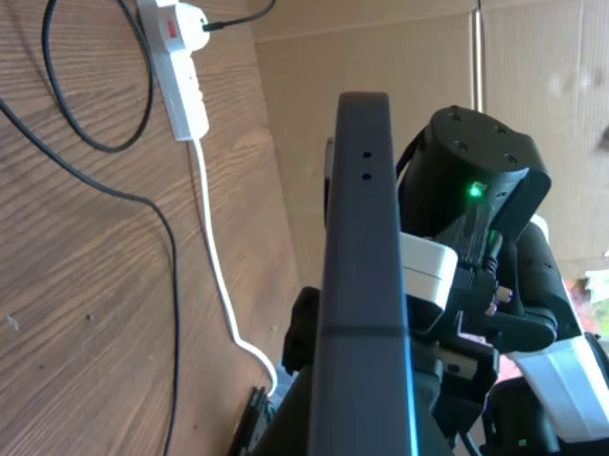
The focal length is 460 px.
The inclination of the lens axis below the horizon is 13 degrees.
